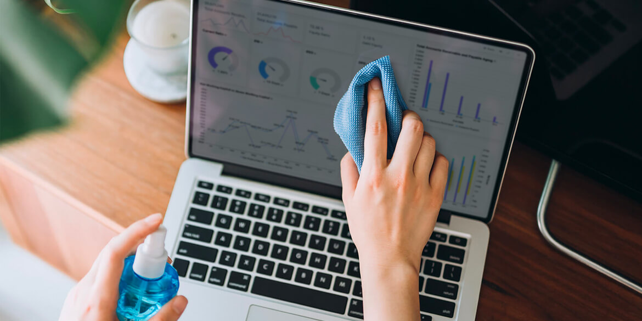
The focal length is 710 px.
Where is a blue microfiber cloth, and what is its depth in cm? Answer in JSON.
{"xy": [359, 108], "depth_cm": 60.8}
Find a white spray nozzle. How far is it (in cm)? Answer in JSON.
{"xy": [151, 255], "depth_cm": 57.0}
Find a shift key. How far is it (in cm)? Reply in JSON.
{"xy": [197, 252], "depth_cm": 71.5}
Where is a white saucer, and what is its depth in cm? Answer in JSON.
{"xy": [152, 78], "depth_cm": 80.0}
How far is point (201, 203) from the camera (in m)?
0.736
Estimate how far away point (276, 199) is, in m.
0.743
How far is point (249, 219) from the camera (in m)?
0.730
